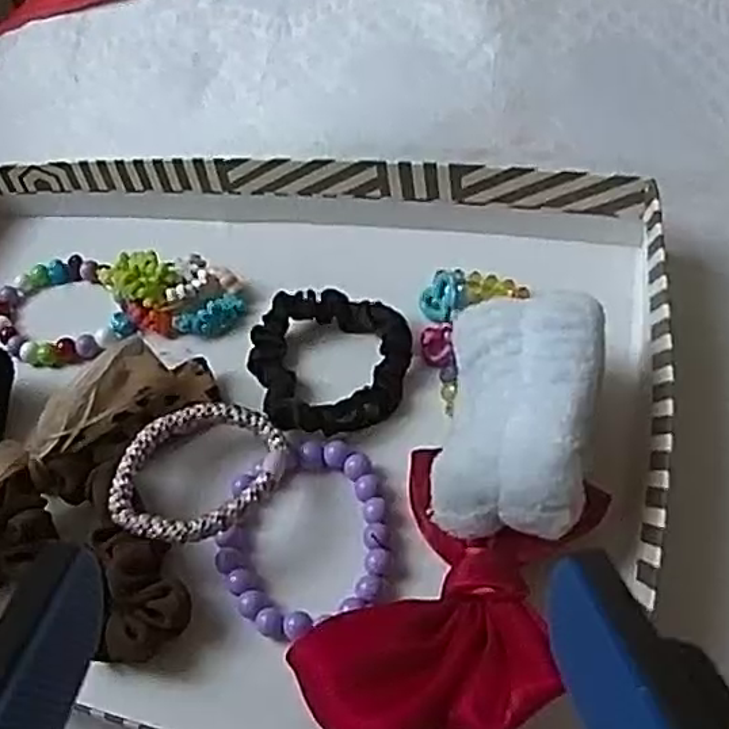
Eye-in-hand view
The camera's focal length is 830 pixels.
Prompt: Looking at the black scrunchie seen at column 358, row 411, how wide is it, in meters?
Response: About 0.061 m across.

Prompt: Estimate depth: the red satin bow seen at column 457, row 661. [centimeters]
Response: It's about 21.3 cm away.

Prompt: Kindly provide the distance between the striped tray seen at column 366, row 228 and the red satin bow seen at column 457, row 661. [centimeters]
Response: Best guess: 19.8 cm.

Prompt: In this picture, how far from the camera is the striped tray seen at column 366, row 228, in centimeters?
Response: Around 35.5 cm.

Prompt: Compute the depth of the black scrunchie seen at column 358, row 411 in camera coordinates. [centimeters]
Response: 28.8 cm, roughly.

